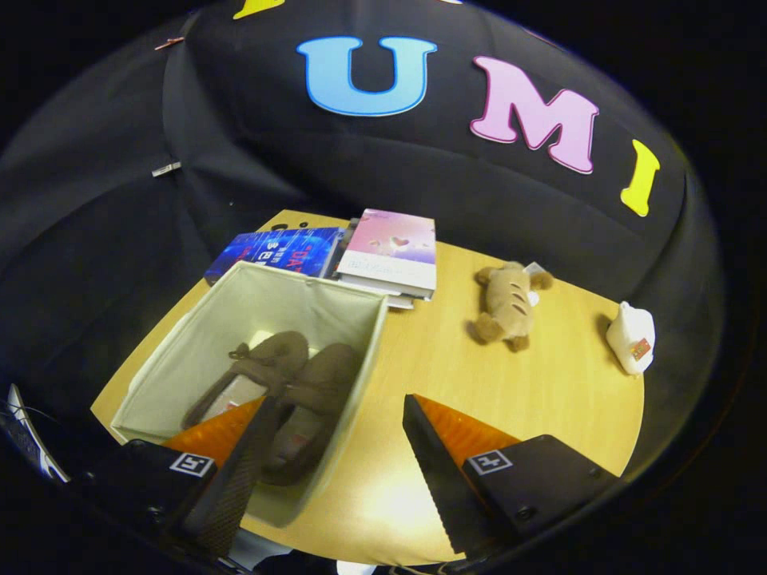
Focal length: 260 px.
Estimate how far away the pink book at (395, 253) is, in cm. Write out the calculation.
Physical size ≈ 15.6 cm
Opposite edges: (347, 246), (435, 260)
Size in the image = √((435 - 347)² + (260 - 246)²) = 89 px
Distance from the camera = focal length × physical size / size in the image = 260 × 15.6 / 89 = 45.6 cm
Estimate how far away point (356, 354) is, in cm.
34.2
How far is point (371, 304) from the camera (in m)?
0.28
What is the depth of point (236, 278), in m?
0.31
